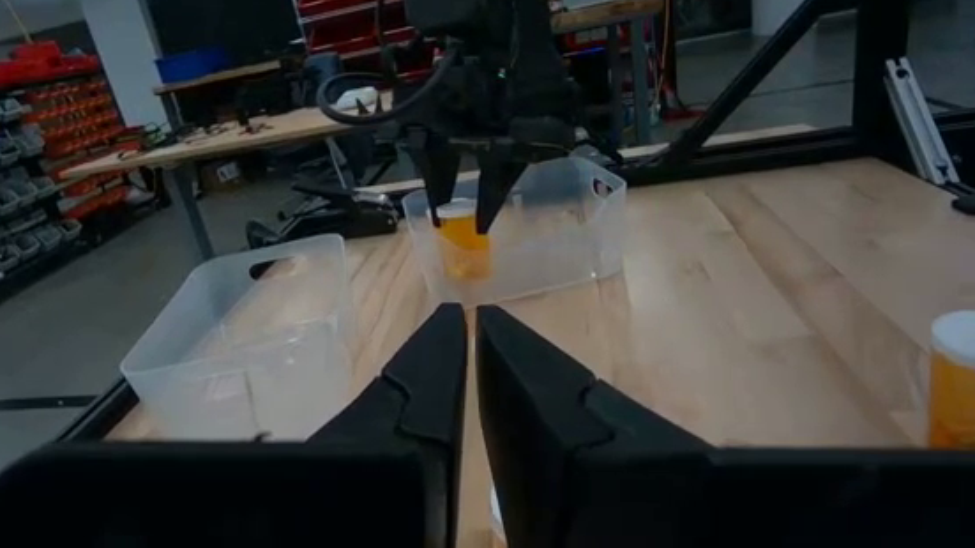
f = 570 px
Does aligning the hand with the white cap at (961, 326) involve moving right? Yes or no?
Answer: yes
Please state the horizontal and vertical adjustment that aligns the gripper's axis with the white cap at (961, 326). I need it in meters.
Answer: The gripper should go 0.26 m right and 0.08 m down.
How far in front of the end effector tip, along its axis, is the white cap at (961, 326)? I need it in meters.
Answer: Close to 0.15 m.
